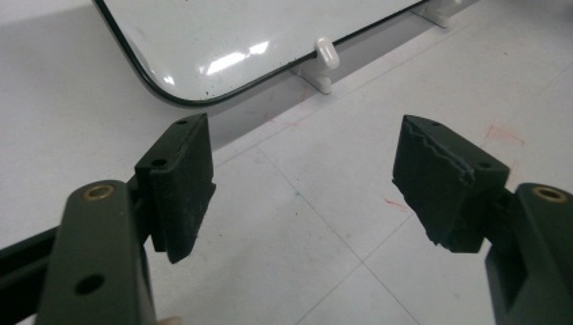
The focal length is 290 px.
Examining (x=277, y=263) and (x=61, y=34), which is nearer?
(x=277, y=263)

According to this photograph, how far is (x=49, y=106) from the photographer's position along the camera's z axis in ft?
0.629

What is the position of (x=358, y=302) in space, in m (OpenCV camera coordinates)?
(0.034, 0.066, 0.139)

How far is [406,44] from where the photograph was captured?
27.1cm

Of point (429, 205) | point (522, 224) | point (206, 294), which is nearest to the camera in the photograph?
point (522, 224)

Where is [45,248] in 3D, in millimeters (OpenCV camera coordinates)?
(-57, 20, 68)

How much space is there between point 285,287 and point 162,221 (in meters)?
0.081

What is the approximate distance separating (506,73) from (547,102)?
4.0 centimetres

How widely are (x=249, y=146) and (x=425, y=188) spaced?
0.381 feet

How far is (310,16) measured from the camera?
0.197m

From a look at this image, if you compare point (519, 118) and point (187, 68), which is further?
point (519, 118)

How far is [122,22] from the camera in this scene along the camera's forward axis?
0.466 feet

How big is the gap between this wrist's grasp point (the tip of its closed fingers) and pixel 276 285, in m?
0.071

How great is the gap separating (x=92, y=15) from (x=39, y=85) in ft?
0.301

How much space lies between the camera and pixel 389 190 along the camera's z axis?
0.582 ft

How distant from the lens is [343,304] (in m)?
0.138

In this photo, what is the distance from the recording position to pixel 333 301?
138 mm

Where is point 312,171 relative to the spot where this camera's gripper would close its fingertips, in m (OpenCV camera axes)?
(0.011, 0.010, 0.072)

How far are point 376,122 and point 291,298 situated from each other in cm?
13.3

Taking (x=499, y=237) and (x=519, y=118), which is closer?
(x=499, y=237)

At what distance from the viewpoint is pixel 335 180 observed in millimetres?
177

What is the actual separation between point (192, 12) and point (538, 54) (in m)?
0.320

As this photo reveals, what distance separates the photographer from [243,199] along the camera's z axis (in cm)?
16.5

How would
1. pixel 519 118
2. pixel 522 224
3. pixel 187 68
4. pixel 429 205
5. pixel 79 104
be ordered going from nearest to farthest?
pixel 522 224 < pixel 429 205 < pixel 187 68 < pixel 79 104 < pixel 519 118

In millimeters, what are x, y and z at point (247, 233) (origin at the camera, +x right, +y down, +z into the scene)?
(-20, 37, 154)

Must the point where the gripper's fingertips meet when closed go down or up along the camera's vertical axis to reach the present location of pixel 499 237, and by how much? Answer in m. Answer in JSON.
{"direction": "down", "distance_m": 0.024}

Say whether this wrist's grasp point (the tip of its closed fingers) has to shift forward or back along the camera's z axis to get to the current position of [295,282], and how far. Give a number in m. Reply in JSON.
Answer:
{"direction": "forward", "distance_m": 0.034}
